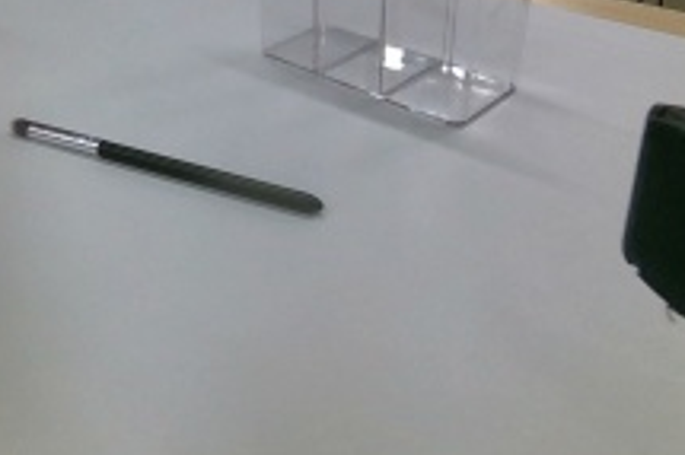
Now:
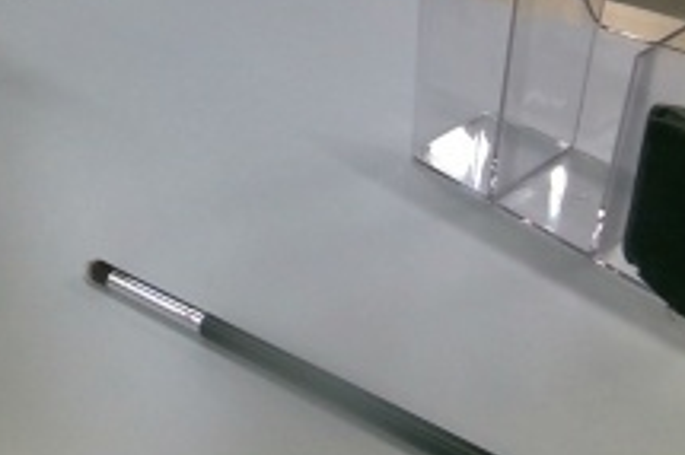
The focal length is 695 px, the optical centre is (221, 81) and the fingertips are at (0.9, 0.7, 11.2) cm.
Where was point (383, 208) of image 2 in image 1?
[238, 83]
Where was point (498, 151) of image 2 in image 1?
[321, 42]
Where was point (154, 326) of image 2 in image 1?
[63, 155]
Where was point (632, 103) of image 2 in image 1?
out of view
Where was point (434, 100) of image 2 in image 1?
[275, 7]
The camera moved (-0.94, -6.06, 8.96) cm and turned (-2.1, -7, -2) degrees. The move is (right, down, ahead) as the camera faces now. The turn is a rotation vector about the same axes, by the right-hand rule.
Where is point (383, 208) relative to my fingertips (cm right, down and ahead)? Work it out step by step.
Match in image 1: (238, 83)
Lens distortion: small
With the camera's turn undone = (238, 83) rotated by (2.1, 7, 2) degrees = (324, 59)
Parallax in y = 59 - 208 = -149 px
Pixels from centre = 59 - 81 = -22 px
Depth = (focal length * move down - pixels from centre * move ahead) / parallax = (695 * (-6.06) - (-22) * 8.96) / (-149) = (-4211.7 - (-197.12)) / (-149) = -4014.58 / (-149) = 26.9 cm
Right of the camera = (x - centre x) * depth / focal length = (383 - 221) * 26.9 / 695 = 6.3 cm
Down from the camera = (y - centre y) * depth / focal length = (208 - 81) * 26.9 / 695 = 4.9 cm
Offset = (right, down, depth) - fingertips = (6.3, 4.9, 26.9) - (0.9, 0.7, 11.2) = (5.4, 4.2, 15.7) cm
Between the fingers? no
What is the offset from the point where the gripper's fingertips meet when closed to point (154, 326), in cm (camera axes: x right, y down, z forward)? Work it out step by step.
Match in image 1: (63, 155)
Lens distortion: small
With the camera's turn undone = (63, 155) rotated by (2.1, 7, 2) degrees = (149, 124)
Parallax in y = 124 - 326 = -202 px
Pixels from centre = 124 - 81 = 43 px
Depth = (focal length * move down - pixels from centre * move ahead) / parallax = (695 * (-6.06) - 43 * 8.96) / (-202) = (-4211.7 - 385.28) / (-202) = -4596.98 / (-202) = 22.8 cm
Right of the camera = (x - centre x) * depth / focal length = (154 - 221) * 22.8 / 695 = -2.2 cm
Down from the camera = (y - centre y) * depth / focal length = (326 - 81) * 22.8 / 695 = 8.0 cm
Offset = (right, down, depth) - fingertips = (-2.2, 8.0, 22.8) - (0.9, 0.7, 11.2) = (-3.1, 7.3, 11.6) cm
Between the fingers? no
